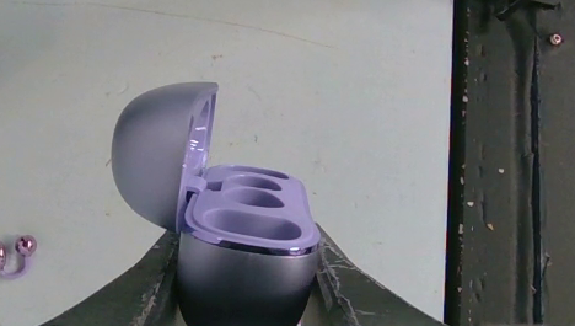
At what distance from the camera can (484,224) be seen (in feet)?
1.28

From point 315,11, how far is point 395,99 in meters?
0.09

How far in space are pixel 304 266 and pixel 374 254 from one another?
28.1cm

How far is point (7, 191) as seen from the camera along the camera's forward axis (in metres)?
0.33

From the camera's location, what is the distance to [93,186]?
13.58 inches

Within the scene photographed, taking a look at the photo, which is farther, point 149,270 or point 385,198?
point 385,198

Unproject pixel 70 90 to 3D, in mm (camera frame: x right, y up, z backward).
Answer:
(-152, 51, -361)

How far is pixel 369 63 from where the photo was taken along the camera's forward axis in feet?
1.36

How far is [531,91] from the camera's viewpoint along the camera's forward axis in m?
0.43

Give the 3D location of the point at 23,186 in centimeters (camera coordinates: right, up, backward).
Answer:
(-17.3, -1.5, -33.6)

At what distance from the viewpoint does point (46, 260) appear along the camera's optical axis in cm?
32.5

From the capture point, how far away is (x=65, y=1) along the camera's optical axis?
1.246ft

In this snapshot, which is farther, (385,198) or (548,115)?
(548,115)

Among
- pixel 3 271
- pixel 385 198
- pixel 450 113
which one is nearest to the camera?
pixel 3 271

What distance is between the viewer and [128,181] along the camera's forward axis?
100 mm

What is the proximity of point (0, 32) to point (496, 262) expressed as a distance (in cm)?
38.9

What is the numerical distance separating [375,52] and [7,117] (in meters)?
0.27

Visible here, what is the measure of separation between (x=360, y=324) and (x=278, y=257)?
0.02 metres

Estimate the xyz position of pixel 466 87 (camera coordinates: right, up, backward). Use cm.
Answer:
(13.9, 5.9, -42.4)

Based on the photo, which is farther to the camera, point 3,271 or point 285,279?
point 3,271

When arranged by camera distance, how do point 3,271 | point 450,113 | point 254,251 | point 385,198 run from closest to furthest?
point 254,251 → point 3,271 → point 385,198 → point 450,113

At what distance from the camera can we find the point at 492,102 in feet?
1.39

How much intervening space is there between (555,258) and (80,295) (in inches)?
13.04
